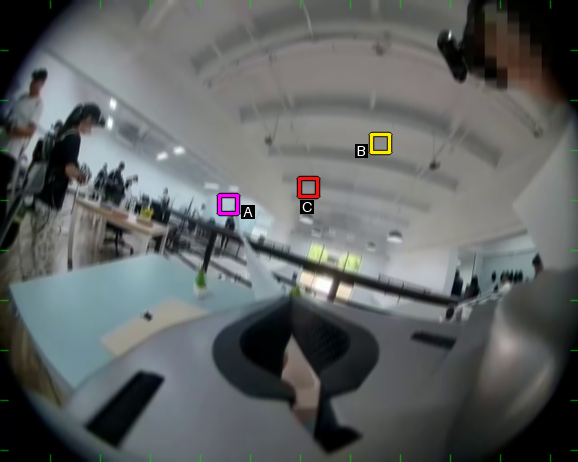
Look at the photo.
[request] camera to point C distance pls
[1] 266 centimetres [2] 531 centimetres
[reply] 2
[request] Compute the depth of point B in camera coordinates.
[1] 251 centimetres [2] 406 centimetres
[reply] 1
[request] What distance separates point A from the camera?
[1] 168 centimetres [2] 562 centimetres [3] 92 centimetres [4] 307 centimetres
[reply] 2
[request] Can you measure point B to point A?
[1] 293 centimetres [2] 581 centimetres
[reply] 2
